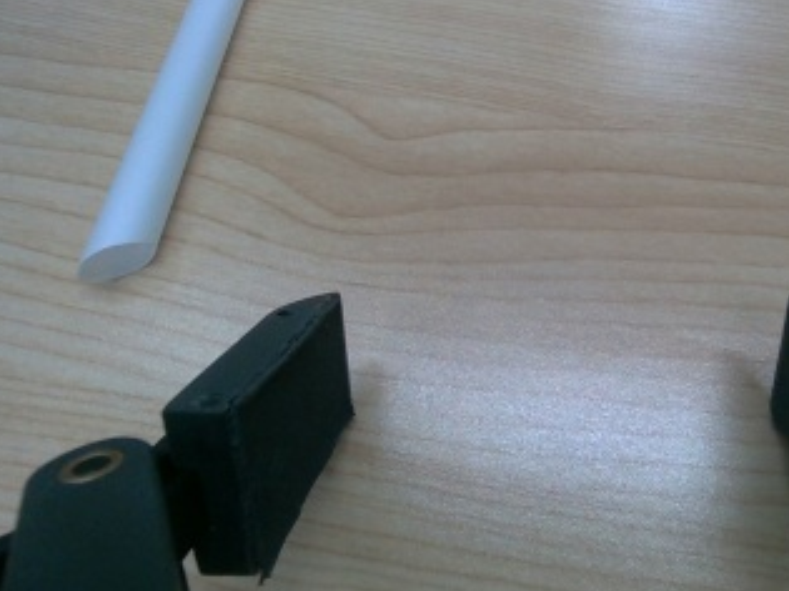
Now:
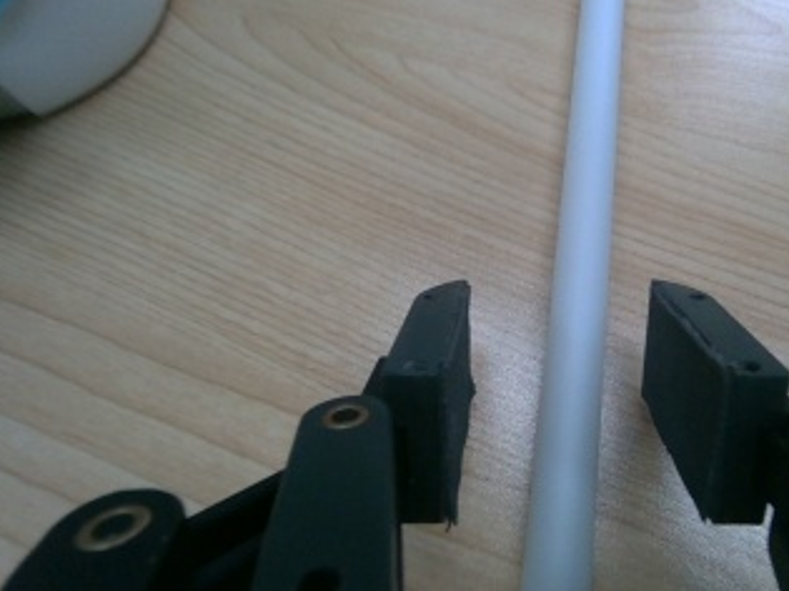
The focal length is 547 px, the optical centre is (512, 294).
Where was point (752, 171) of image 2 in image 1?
out of view
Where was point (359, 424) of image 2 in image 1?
on the gripper
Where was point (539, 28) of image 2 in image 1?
out of view
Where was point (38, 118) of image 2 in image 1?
out of view
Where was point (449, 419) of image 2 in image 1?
on the gripper
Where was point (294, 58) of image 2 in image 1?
out of view
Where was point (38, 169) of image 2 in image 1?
out of view
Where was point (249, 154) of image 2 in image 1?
out of view
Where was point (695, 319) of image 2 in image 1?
on the gripper
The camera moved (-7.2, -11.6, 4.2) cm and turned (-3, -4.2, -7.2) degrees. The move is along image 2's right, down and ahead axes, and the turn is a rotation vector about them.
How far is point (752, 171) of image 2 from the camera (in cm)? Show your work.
Match in image 1: out of view, so can't triangulate
Estimated depth ~ 13.9 cm
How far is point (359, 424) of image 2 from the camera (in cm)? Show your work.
Match in image 1: it moves with the camera, so can't triangulate
Estimated depth ~ 6.6 cm
